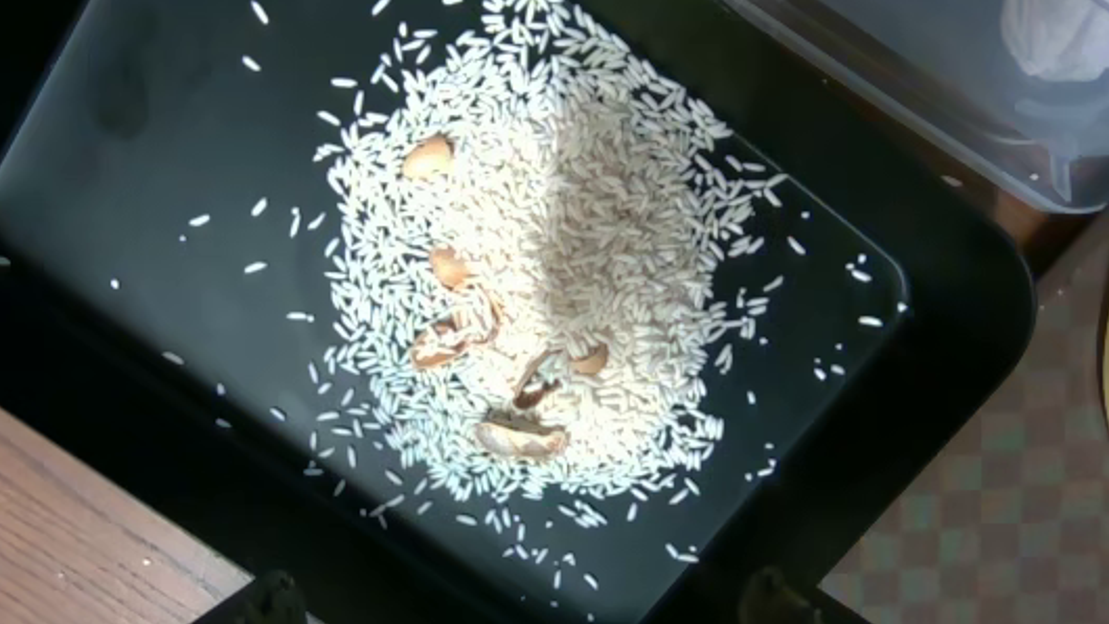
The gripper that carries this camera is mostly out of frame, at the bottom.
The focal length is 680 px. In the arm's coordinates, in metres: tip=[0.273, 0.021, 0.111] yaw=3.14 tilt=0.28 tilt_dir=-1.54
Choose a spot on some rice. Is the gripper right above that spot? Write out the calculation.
Rice: at (555, 281)
Where the gripper would land: (518, 408)
Offset right in the image ≈ 0.011 m
Offset up in the image ≈ 0.039 m
Image right, in the arm's axes = (cos(yaw), sin(yaw)) = (cos(3.14), sin(3.14)) = (-1.000, 0.002)
Image up, in the arm's axes = (-sin(yaw), cos(yaw)) = (-0.002, -1.000)
Move = offset right × image right + offset up × image up = 0.011 × (-1.000, 0.002) + 0.039 × (-0.002, -1.000) = (-0.011, -0.039) m
New position = tip + move = (0.273, 0.021) + (-0.011, -0.039) = (0.262, -0.018) m
Length of the move = √((-0.011)² + (-0.039)²) = 0.041 m
Lined up (within 0.02 m)? 0.041 ≥ 0.02, so no
